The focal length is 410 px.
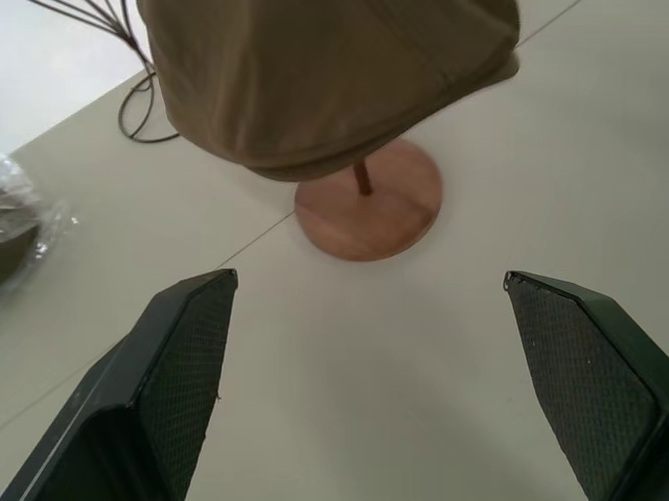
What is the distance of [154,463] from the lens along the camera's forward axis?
62 millimetres

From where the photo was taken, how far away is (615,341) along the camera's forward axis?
6.7cm

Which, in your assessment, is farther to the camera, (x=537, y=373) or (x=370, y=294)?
(x=370, y=294)

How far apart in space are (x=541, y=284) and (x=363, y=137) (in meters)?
0.133

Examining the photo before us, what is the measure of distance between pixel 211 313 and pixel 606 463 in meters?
0.076

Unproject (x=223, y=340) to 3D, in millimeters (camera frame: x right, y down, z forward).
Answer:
(-25, 20, 95)

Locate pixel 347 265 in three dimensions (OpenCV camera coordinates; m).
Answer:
(0.012, 0.010, 0.366)

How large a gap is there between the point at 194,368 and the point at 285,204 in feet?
1.148

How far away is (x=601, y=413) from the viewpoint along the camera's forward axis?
0.068 meters

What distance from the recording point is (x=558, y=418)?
0.265ft

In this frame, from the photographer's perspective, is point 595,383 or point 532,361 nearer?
point 595,383

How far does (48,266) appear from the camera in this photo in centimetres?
45.2

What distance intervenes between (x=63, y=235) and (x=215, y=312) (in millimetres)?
482

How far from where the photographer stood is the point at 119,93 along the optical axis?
1.972 ft

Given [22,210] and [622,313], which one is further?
[22,210]

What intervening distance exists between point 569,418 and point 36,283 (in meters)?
0.521

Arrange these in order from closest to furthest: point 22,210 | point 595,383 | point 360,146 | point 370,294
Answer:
point 595,383 < point 360,146 < point 370,294 < point 22,210

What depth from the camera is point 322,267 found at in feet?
1.216

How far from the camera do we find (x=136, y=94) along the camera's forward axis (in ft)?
1.927

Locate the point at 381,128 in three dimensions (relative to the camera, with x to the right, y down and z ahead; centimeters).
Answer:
(2.3, -6.0, 19.7)

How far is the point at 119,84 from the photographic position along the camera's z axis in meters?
0.654

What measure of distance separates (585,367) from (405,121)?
0.149 meters

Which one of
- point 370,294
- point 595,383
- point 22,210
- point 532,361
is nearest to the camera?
point 595,383
